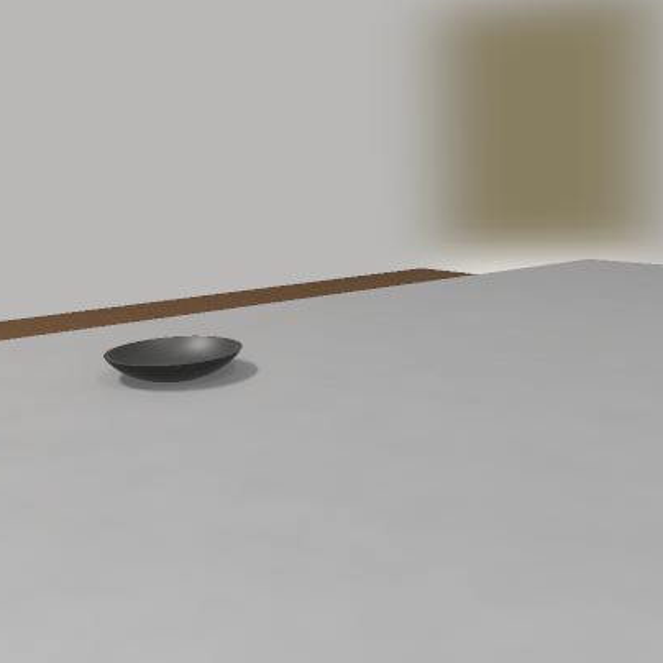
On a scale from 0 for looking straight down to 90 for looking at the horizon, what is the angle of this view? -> ~79°
